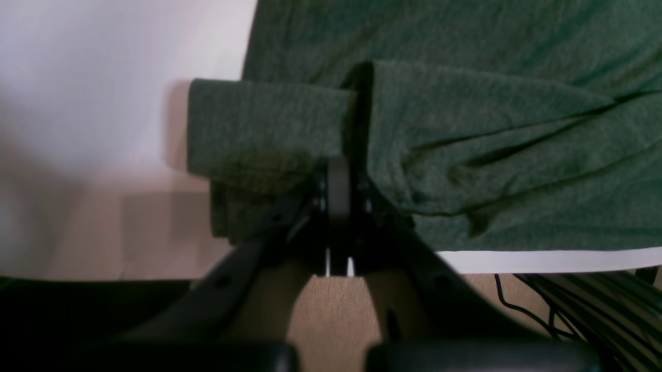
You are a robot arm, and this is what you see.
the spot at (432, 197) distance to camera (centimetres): 13.6
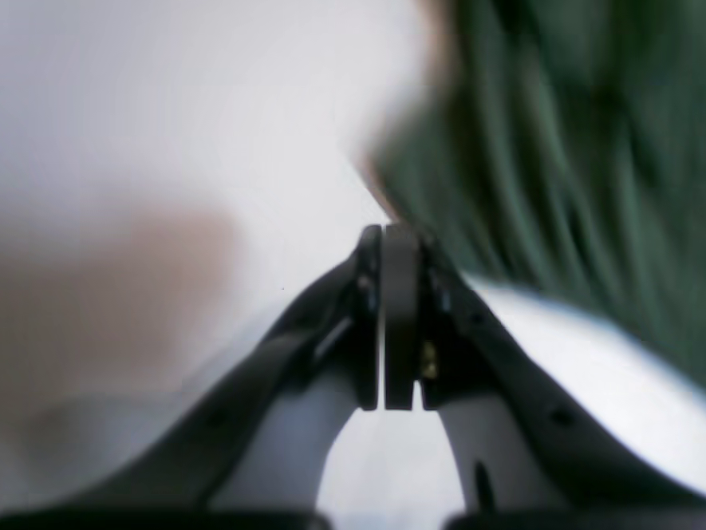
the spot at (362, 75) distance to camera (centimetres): 19.8
